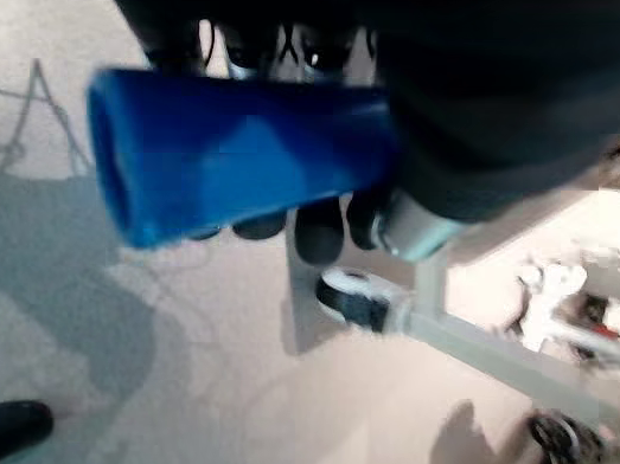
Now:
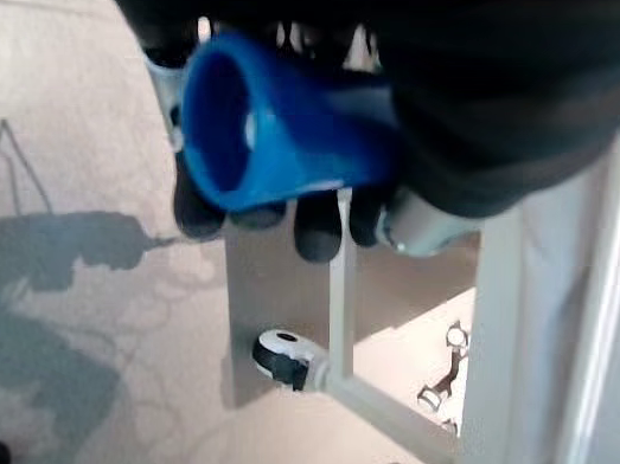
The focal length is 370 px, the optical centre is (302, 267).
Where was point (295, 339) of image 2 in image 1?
[366, 276]
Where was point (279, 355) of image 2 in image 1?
[350, 295]
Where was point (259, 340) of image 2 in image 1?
[322, 279]
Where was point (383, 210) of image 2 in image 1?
on the gripper
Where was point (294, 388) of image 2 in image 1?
[373, 330]
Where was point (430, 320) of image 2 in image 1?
[506, 251]
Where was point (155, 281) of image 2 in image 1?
hidden
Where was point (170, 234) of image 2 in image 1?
hidden
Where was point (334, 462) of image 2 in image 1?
[402, 408]
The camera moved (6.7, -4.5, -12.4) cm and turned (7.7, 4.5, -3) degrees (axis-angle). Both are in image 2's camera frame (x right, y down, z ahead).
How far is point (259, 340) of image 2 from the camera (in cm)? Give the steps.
Match in image 1: (322, 279)
Lens distortion: small
Corrected for the turn = (322, 279) rotated by (-7.7, -4.5, 3) degrees = (291, 330)
Shift in x = 291 - 259 = 32 px
Pixels from centre = 291 - 302 = -11 px
Depth = (focal length * move right - pixels from centre * move ahead) / shift = (370 * 6.7 - (-11) * (-12.4)) / 32 = (2479 - 136.4) / 32 = 2342.6 / 32 = 73.2 cm
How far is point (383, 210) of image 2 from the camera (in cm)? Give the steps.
Match in image 1: it moves with the camera, so can't triangulate
Depth by eye ≈ 11.1 cm
